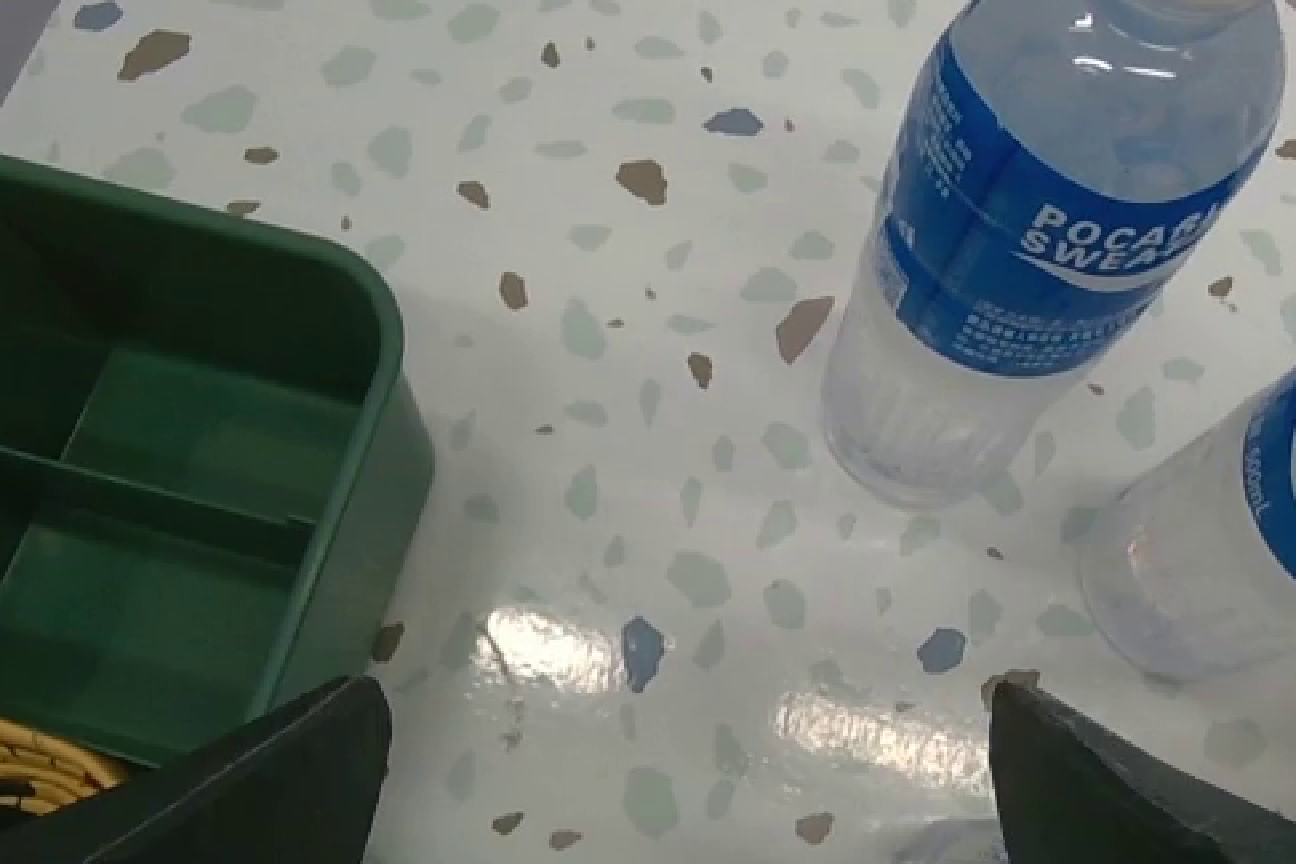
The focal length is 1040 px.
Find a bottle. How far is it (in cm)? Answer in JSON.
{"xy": [1094, 102], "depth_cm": 16.3}
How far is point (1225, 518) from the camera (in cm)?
23.5
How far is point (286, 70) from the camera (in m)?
0.351
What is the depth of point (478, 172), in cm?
34.4
